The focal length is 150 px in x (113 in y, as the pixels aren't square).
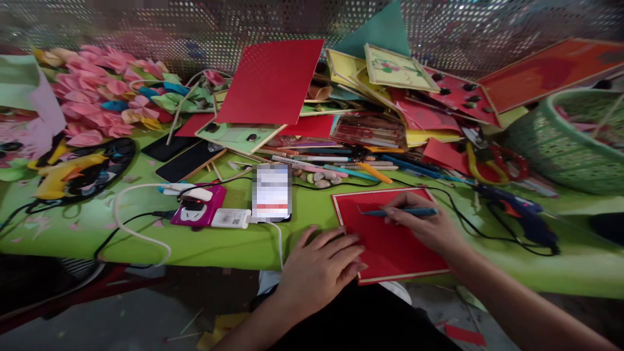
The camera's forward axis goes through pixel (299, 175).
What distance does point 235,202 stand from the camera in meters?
0.298

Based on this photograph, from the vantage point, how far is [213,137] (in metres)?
0.337

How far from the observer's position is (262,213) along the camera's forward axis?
0.897ft

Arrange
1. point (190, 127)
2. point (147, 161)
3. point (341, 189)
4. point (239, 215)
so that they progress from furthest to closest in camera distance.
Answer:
point (190, 127), point (147, 161), point (341, 189), point (239, 215)

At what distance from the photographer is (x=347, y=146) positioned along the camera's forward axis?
349 mm

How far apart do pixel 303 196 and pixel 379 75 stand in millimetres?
343

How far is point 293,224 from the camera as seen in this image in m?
0.278

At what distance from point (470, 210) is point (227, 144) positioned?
510 mm

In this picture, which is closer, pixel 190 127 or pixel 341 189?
pixel 341 189

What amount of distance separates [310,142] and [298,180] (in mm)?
127

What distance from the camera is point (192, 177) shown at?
0.327m

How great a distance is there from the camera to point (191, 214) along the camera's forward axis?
25.7cm

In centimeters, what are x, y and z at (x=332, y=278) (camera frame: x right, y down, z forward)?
(4.3, 17.8, 20.0)

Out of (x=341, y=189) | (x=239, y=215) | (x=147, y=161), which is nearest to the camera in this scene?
(x=239, y=215)

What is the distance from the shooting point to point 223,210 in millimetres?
266

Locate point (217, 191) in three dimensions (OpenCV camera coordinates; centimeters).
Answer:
(-15.1, 3.8, 28.3)

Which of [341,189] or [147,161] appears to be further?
[147,161]

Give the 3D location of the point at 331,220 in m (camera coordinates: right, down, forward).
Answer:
(0.058, 0.108, 0.281)

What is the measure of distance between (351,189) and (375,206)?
0.061 m

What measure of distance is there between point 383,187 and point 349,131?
184 millimetres

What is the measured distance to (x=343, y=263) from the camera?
0.692ft

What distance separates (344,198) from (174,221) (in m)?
0.301

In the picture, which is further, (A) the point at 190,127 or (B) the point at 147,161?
(A) the point at 190,127
